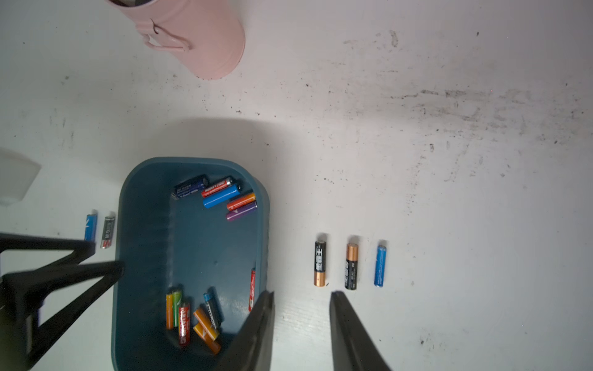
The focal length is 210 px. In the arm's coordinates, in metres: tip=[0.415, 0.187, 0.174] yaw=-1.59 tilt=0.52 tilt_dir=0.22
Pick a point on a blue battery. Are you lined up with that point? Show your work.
Blue battery: at (229, 192)
Spot straight below the gripper: (316, 233)
Offset right in the picture ≈ -0.108 m
Offset up in the picture ≈ 0.048 m
Picture right, in the arm's axes = (cos(yaw), sin(yaw)) = (cos(-1.59), sin(-1.59)) = (-0.019, -1.000)
Picture up, in the arm's axes = (-sin(yaw), cos(yaw)) = (1.000, -0.019)
Move = offset right × picture right + offset up × picture up = -0.108 × (-0.019, -1.000) + 0.048 × (1.000, -0.019) = (0.050, 0.107) m
Goal = tip + move = (0.415, 0.187) + (0.050, 0.107) = (0.465, 0.294) m
Length of the move = √(0.050² + 0.107²) = 0.118 m
Lined up (within 0.02 m)? 0.118 ≥ 0.02, so no
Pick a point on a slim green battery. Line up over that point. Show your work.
Slim green battery: at (176, 292)
Spot straight below the gripper: (316, 233)
Offset right in the picture ≈ -0.186 m
Offset up in the picture ≈ -0.078 m
Picture right, in the arm's axes = (cos(yaw), sin(yaw)) = (cos(-1.59), sin(-1.59)) = (-0.019, -1.000)
Picture up, in the arm's axes = (-sin(yaw), cos(yaw)) = (1.000, -0.019)
Move = offset right × picture right + offset up × picture up = -0.186 × (-0.019, -1.000) + (-0.078) × (1.000, -0.019) = (-0.074, 0.187) m
Goal = tip + move = (0.415, 0.187) + (-0.074, 0.187) = (0.341, 0.374) m
Length of the move = √((-0.074)² + 0.187²) = 0.201 m
Already lined up (within 0.02 m)? 0.201 ≥ 0.02, so no
